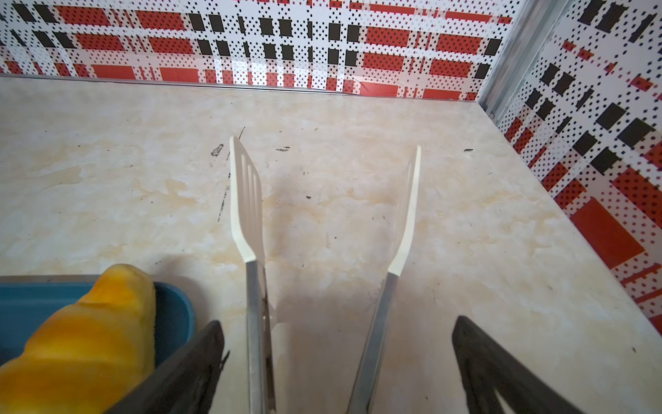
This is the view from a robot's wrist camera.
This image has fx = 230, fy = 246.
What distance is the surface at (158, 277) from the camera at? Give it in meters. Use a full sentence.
The surface at (158, 277) appears at a camera distance of 0.174 meters.
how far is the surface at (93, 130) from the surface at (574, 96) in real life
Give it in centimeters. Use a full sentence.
As the crow flies, the surface at (574, 96) to the surface at (93, 130) is 60.3 centimeters.
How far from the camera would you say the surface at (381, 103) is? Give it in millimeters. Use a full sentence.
From where the picture was taken, the surface at (381, 103) is about 364 millimeters away.
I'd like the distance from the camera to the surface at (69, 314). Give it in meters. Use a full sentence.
The estimated depth of the surface at (69, 314) from the camera is 0.118 meters.
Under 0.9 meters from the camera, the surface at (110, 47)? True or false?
true
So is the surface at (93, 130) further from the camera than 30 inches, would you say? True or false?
false
